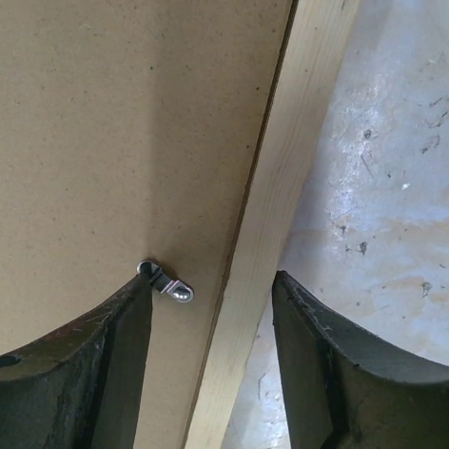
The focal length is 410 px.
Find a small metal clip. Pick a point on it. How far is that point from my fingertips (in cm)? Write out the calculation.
Where the fingertips would meet: at (211, 280), depth ≈ 14.9 cm
Small metal clip: at (170, 286), depth ≈ 15.8 cm
Ahead = object depth - fingertip depth = 15.8 - 14.9 = 0.9 cm
Right of the fingertips ≈ -1.6 cm
Down from the fingertips ≈ 0.4 cm
Distance = sqrt(ahead^2 + right^2 + down^2) = sqrt(0.9^2 + (-1.6)^2 + 0.4^2) = 1.9 cm
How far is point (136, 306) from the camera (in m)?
0.113
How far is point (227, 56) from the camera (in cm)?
12.5
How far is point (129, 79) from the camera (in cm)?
13.0
